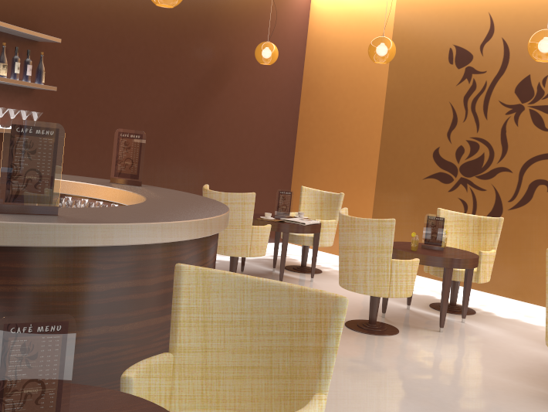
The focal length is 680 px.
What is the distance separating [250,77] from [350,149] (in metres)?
1.66

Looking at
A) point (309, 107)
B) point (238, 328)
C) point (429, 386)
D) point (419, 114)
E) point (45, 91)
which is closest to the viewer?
point (238, 328)

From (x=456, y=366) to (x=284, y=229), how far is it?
8.84ft

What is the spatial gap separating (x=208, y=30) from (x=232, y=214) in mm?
2809

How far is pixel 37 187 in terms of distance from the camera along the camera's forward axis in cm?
306

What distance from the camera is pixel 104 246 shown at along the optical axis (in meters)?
3.08

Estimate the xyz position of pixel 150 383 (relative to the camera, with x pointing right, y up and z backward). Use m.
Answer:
(-0.46, -0.66, -2.58)

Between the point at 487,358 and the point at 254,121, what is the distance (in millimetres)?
4880

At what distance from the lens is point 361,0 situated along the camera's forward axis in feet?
29.8

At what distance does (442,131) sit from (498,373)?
3746 millimetres

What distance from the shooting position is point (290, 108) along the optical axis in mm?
9765

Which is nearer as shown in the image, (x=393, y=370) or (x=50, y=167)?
(x=50, y=167)

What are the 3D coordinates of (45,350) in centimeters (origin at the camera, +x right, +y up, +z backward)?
(-60, -38, -184)

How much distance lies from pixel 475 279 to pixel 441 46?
2967 mm

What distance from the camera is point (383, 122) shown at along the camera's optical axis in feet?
28.9

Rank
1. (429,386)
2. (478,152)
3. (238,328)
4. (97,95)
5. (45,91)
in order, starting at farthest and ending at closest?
(478,152)
(97,95)
(45,91)
(429,386)
(238,328)

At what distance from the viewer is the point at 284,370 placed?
8.75 feet

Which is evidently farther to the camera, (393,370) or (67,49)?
(67,49)

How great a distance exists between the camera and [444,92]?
26.8 ft

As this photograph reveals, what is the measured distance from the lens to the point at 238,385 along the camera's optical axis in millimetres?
2753

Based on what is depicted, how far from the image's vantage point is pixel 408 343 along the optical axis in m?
5.71

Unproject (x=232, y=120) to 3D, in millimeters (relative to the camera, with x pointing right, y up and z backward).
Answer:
(-545, 1133, -9007)

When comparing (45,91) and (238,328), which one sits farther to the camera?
(45,91)
